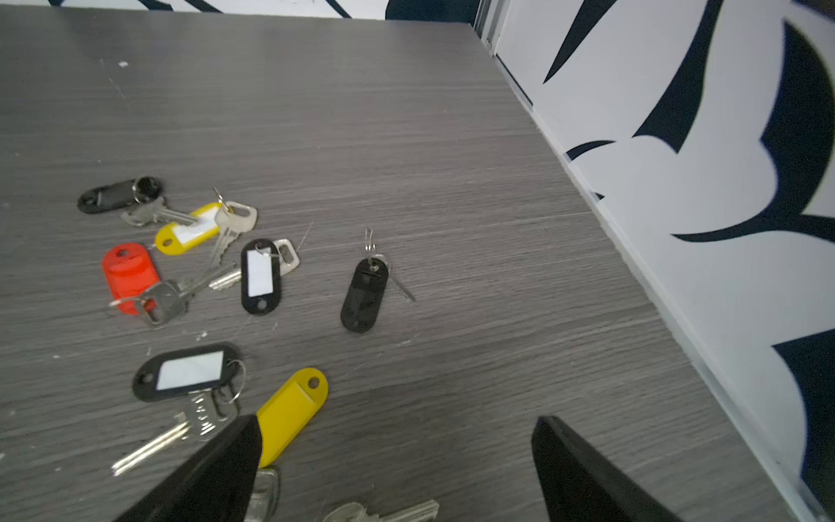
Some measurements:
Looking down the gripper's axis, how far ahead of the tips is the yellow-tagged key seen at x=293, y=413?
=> 37 mm
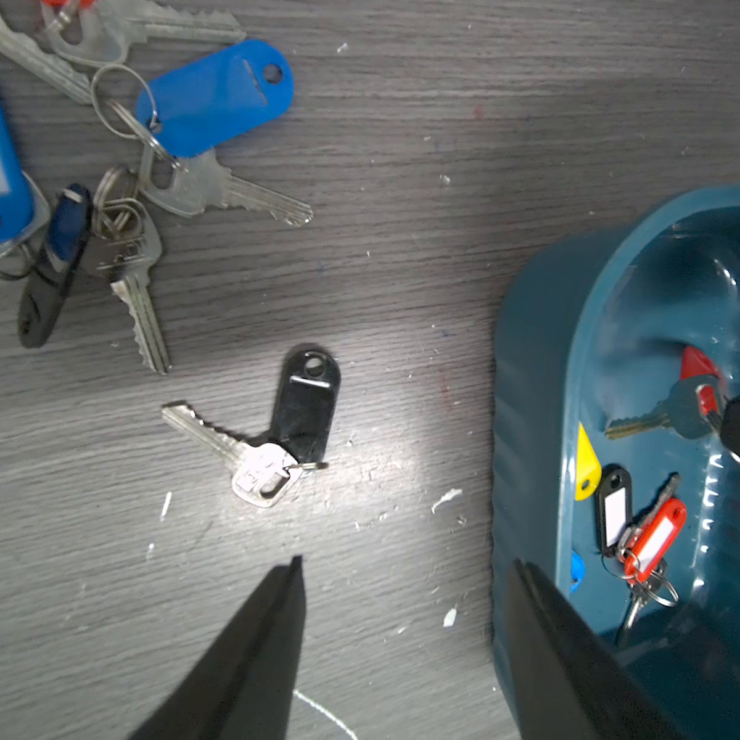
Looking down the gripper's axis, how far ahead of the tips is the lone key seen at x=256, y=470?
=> 59 mm
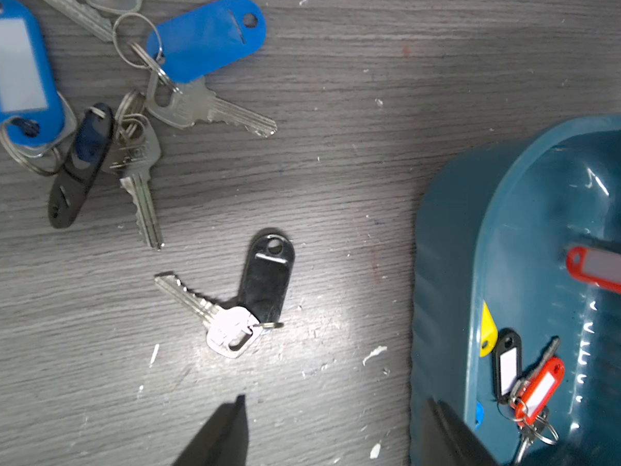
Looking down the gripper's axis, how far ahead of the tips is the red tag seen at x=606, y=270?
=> 98 mm
